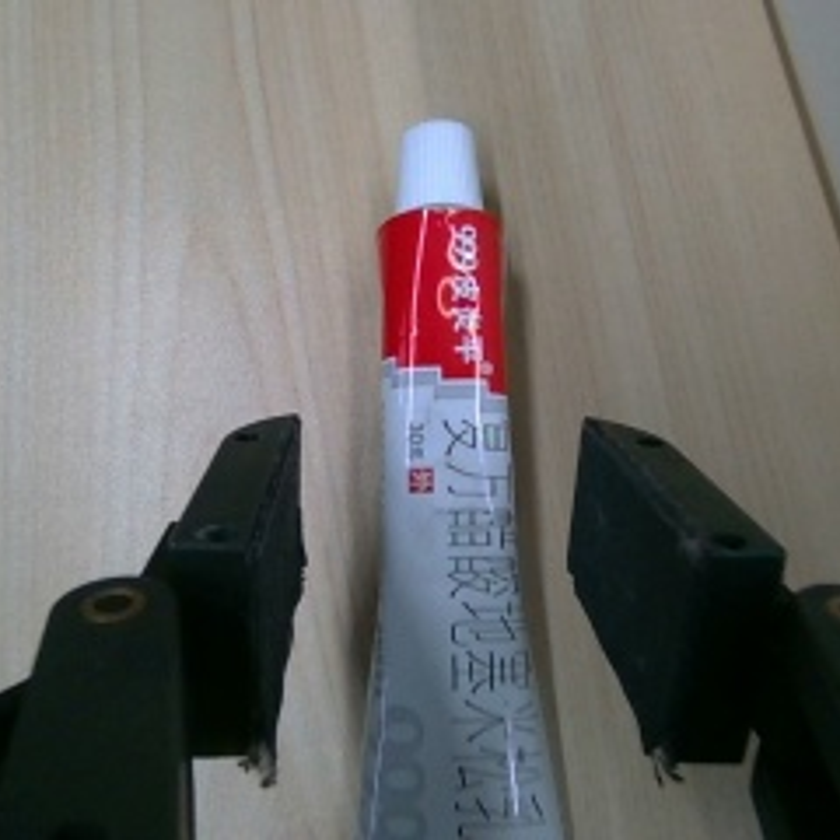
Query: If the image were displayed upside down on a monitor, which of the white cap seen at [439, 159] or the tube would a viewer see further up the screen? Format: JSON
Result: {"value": "the tube"}
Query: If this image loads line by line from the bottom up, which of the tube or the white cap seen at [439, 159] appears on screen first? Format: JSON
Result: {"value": "the tube"}
